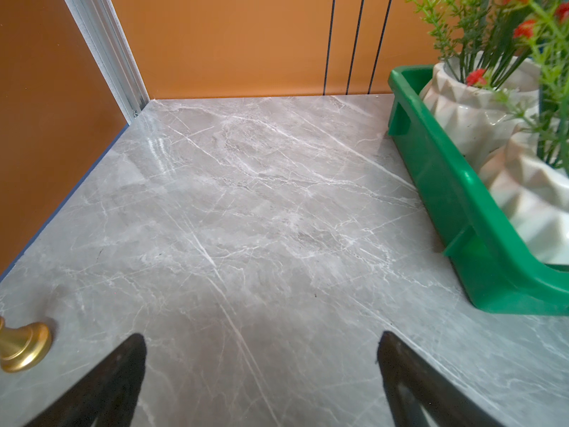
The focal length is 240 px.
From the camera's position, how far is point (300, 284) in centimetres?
18.7

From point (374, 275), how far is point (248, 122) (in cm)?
25.0

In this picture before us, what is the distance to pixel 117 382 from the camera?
7.1 cm

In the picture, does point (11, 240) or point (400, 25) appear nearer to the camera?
point (11, 240)

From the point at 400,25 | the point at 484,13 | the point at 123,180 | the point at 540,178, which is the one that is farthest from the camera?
the point at 400,25

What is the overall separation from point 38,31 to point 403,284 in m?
0.46

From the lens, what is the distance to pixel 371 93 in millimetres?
413

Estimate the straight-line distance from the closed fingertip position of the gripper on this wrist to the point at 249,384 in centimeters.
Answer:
7.2

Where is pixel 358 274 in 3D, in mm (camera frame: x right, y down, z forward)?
(56, 44, 192)

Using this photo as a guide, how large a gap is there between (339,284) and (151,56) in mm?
442

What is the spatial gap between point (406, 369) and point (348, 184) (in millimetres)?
187

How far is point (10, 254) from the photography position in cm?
23.8

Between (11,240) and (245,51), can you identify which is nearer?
(11,240)

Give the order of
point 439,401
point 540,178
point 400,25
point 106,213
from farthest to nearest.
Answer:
point 400,25
point 106,213
point 540,178
point 439,401

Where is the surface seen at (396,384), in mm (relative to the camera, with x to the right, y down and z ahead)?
(40, 57, 91)

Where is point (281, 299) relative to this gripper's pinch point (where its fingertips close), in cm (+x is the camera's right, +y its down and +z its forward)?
(0.6, 1.0, 8.4)

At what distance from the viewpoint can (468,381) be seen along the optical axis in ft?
0.49

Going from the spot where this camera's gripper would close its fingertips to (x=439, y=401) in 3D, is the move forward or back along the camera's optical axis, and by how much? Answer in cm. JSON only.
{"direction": "back", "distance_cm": 2.4}

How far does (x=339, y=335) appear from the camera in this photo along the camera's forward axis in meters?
0.17

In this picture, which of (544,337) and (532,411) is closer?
(532,411)

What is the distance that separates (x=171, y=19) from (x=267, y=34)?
0.15m

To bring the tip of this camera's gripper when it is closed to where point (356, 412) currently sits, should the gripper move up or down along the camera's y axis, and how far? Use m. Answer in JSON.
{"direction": "down", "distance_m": 0.056}

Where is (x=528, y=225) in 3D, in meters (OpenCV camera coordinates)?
(0.134, 0.006, 0.145)

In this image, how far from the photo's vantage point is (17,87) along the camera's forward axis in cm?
24.0

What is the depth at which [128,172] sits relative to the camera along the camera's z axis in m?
0.27

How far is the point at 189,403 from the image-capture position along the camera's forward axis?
0.460 feet

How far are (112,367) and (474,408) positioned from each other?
0.332 feet
